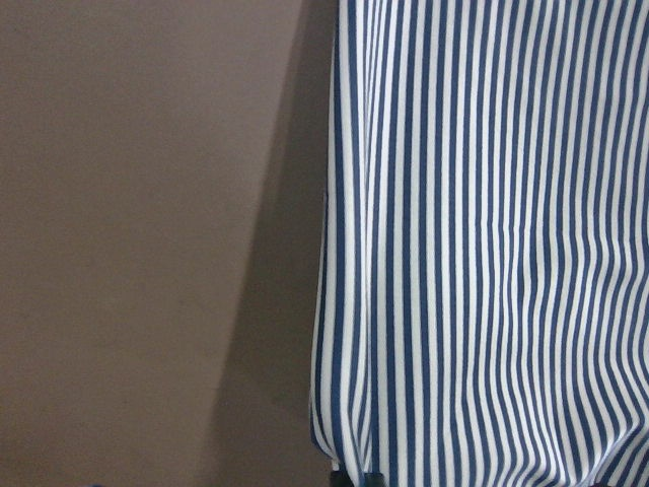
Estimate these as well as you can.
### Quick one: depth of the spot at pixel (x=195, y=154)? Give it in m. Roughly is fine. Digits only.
0.19

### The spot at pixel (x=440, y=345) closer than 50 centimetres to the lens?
Yes.

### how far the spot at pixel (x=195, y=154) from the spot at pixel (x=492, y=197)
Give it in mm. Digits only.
130

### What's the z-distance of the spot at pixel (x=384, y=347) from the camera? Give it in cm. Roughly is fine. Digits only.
20

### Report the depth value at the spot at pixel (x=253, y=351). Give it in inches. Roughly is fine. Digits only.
8

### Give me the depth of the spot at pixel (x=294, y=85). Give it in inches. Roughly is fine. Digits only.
8

